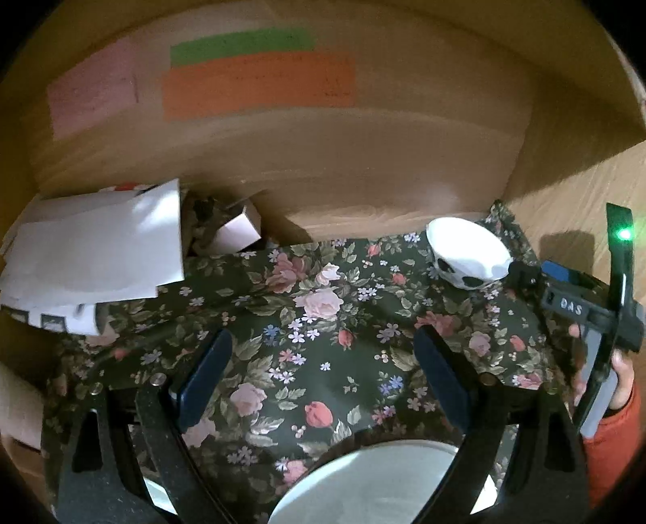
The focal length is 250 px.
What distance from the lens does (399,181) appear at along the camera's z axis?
1.054ft

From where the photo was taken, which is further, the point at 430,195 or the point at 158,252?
the point at 430,195

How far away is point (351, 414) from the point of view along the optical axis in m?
0.199

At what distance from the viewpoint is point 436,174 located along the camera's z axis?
1.057 feet

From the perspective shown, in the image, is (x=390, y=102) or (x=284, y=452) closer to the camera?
(x=284, y=452)

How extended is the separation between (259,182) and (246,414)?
25.8cm

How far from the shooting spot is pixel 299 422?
0.640 ft

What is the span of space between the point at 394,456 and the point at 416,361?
11.6cm

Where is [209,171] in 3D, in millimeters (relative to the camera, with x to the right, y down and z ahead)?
(-133, -104, 256)

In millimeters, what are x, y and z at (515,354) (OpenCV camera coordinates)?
(256, 125, 236)

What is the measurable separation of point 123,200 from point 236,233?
0.136m

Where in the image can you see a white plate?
[376, 480]

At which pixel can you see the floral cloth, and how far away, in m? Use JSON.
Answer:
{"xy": [323, 322], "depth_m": 0.273}

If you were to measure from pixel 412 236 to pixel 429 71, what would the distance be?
0.258m

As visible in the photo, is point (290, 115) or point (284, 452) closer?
point (284, 452)

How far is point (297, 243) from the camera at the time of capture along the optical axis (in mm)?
363

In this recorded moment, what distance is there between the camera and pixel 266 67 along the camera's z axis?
189 mm

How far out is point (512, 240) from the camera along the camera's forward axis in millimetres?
350

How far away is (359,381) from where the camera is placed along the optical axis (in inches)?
8.92
